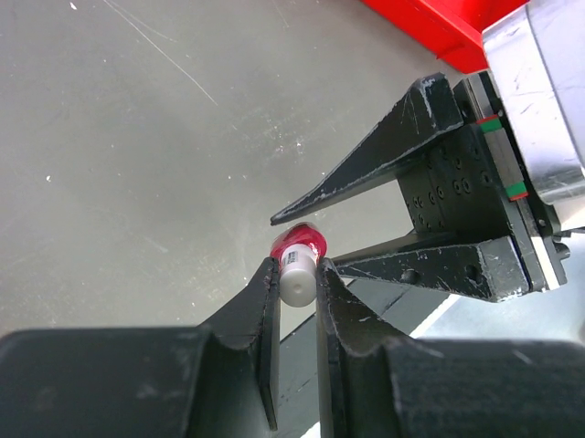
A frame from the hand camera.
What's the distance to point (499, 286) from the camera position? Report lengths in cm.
About 11.5 centimetres from the camera.
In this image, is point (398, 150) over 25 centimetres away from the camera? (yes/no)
no
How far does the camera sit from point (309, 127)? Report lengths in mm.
Around 418 millimetres.
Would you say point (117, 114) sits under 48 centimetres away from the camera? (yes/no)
yes
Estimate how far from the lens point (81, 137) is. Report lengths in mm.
I'd estimate 339 millimetres.
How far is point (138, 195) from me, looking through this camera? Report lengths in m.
0.360 metres or so.
